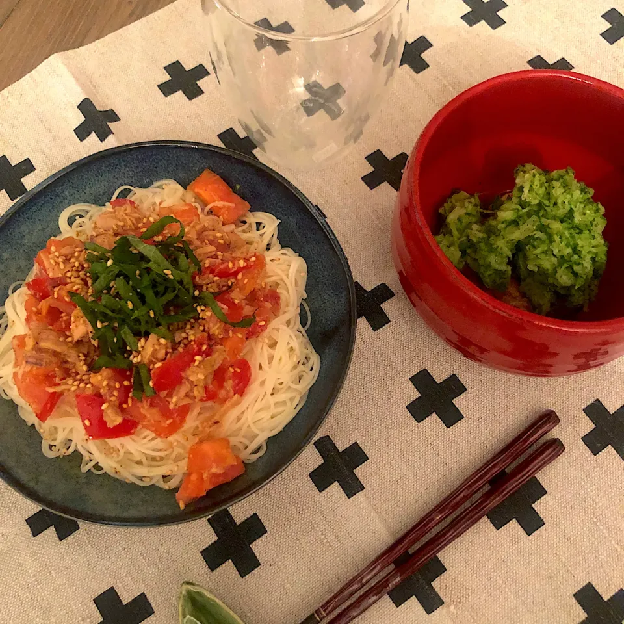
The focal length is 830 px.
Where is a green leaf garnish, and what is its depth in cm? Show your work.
Position in the image: (142, 296)
Edges: (111, 367), (176, 219)
Span in pixels = √((176 - 111)² + (367 - 219)²) = 162 px
True span ≈ 8.5 cm
Distance = focal length · true span / span in pixels = 830 · 8.5 / 162 = 43.5 cm
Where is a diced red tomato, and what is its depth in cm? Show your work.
Position in the image: (208, 469)
Edges: (177, 500), (231, 446)
Span in pixels = √((231 - 177)² + (500 - 446)²) = 76 px
True span ≈ 4.0 cm
Distance = focal length · true span / span in pixels = 830 · 4.0 / 76 = 43.7 cm
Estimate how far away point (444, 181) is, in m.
0.453
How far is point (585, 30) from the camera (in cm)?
53.6
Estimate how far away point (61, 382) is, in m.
0.440
